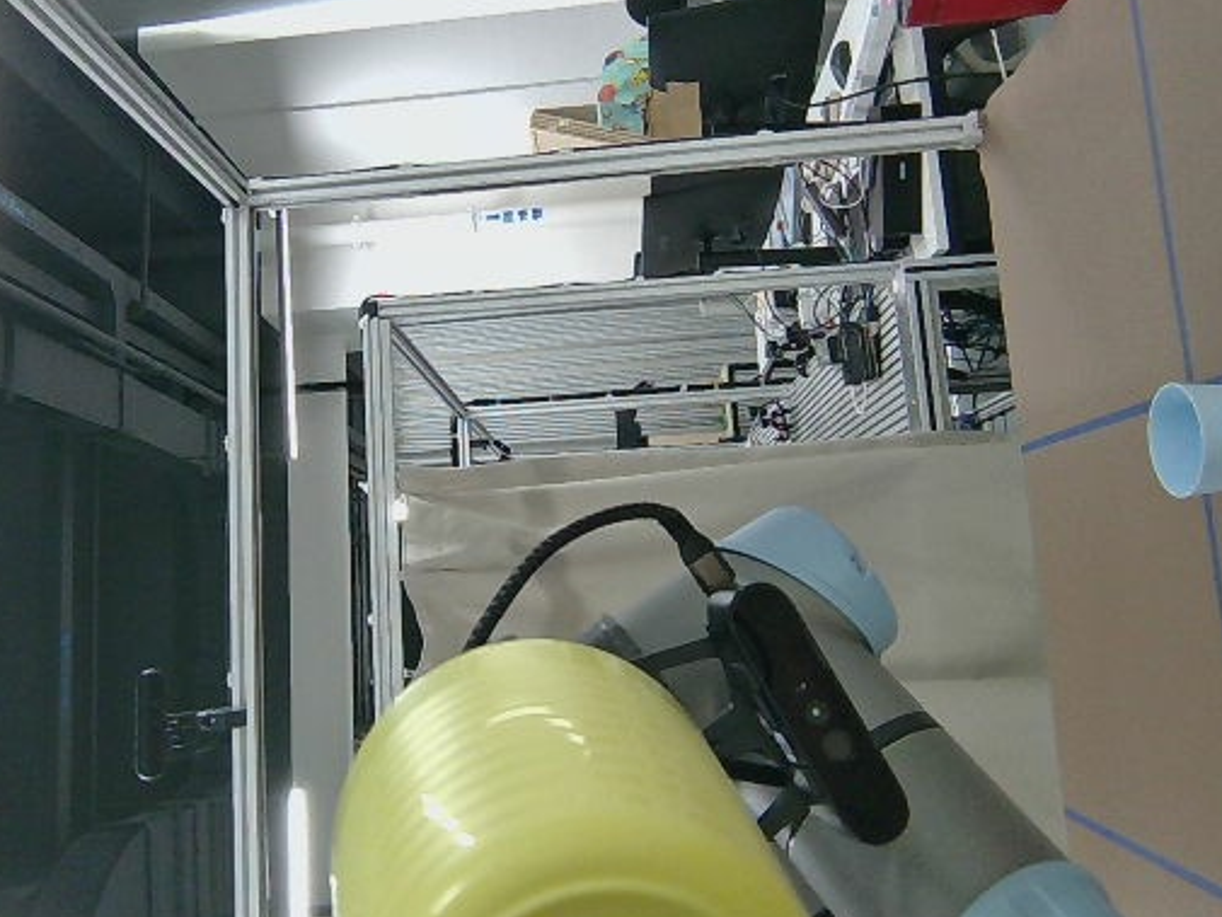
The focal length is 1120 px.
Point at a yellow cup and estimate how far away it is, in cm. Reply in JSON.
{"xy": [548, 843], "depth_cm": 18.3}
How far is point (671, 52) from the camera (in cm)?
208.8
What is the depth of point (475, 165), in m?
1.393
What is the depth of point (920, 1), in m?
1.174
